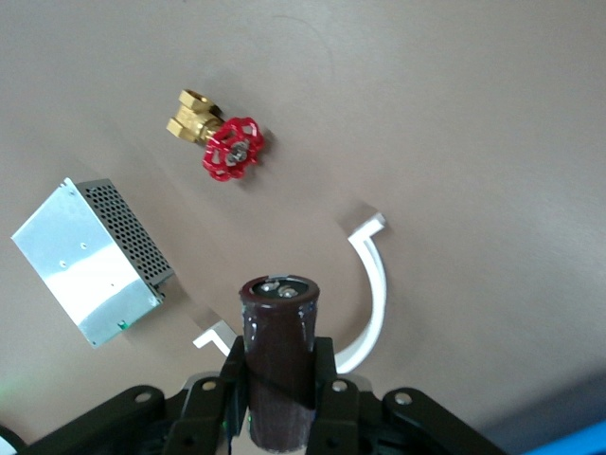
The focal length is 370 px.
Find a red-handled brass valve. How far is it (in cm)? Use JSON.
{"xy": [232, 142], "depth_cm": 25.6}
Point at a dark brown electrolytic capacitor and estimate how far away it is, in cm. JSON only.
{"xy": [278, 303], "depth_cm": 12.5}
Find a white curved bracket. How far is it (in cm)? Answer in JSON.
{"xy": [220, 334], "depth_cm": 32.2}
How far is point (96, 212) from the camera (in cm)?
30.5
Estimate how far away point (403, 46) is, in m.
0.25
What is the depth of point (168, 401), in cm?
11.7
